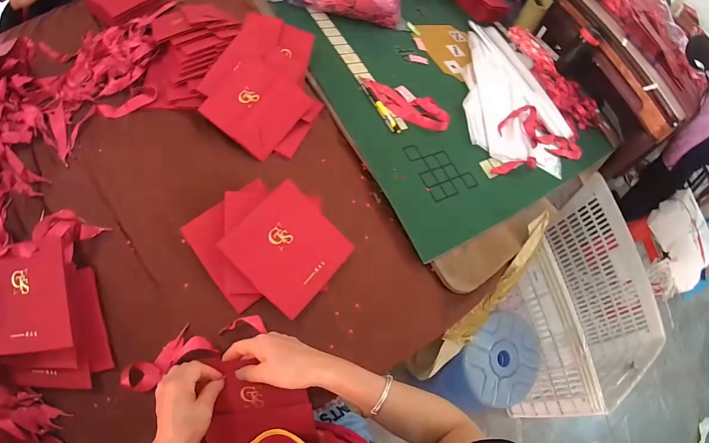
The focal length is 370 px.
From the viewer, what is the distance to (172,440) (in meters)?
0.293

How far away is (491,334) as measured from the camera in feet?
2.767

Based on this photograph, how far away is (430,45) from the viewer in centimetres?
84.4

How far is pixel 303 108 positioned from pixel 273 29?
0.169 meters

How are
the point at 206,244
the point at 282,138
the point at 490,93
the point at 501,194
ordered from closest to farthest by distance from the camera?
the point at 206,244 → the point at 282,138 → the point at 501,194 → the point at 490,93

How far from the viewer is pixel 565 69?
3.459ft

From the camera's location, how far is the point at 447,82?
2.591 feet

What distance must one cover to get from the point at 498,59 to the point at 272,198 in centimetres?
75.8

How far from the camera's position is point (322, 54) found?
2.315ft

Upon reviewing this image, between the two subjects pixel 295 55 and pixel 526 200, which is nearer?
pixel 295 55

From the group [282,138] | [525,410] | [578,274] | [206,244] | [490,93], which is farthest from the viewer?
[578,274]

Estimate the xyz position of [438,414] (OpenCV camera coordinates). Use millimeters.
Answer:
(97, 223, 375)

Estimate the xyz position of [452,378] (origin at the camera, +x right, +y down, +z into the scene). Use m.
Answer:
(0.236, 0.378, 0.805)

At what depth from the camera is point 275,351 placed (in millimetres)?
367

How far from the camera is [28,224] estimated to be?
1.306 ft

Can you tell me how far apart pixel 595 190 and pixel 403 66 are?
0.863 meters

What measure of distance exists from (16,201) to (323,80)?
602 millimetres

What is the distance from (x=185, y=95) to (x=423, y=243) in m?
0.469

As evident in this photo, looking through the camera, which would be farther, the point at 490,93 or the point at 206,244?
the point at 490,93

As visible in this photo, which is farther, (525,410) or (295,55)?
(525,410)

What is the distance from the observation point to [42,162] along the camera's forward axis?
44.3 centimetres

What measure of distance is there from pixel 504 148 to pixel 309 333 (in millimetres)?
548

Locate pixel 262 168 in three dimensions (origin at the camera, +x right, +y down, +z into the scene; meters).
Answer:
(-0.146, -0.083, 0.566)
